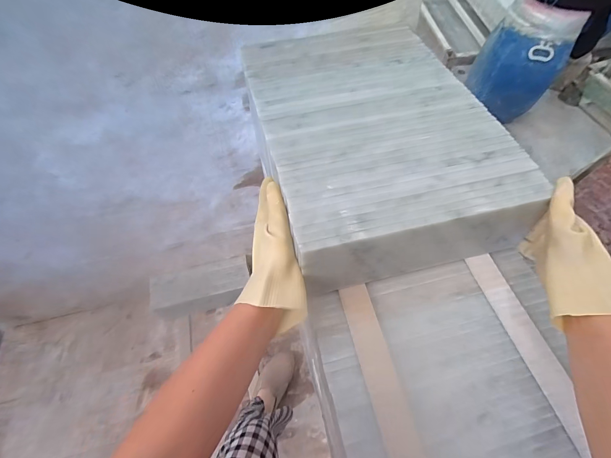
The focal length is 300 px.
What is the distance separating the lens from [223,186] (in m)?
0.754

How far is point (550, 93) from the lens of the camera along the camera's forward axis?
6.221 ft

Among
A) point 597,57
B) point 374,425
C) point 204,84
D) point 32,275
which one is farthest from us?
point 597,57

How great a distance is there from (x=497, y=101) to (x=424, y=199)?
166.9 cm

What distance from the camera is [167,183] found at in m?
0.701

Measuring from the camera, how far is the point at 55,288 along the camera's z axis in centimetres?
93.9

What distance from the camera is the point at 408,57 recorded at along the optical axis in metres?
0.478

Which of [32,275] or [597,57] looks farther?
[597,57]

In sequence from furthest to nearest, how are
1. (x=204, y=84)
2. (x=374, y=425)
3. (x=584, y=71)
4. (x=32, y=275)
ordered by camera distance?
(x=584, y=71) → (x=32, y=275) → (x=204, y=84) → (x=374, y=425)

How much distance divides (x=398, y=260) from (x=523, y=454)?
0.230 metres

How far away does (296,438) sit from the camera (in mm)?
816

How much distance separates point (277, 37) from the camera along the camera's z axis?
0.519 metres

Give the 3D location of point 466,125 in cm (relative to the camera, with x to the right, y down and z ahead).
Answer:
(21.6, -13.8, 39.6)

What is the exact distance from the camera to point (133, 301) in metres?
1.015

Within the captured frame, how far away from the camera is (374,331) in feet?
1.164

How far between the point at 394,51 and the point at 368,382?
498mm

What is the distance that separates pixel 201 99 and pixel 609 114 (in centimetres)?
223.0

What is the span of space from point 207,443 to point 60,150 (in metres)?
0.641

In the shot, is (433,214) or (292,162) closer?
(433,214)

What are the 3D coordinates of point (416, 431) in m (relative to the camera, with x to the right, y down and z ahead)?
(0.115, 0.209, 0.306)

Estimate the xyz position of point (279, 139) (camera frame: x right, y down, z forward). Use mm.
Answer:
(-34, -117, 386)

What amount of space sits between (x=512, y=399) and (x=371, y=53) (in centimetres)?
51.8
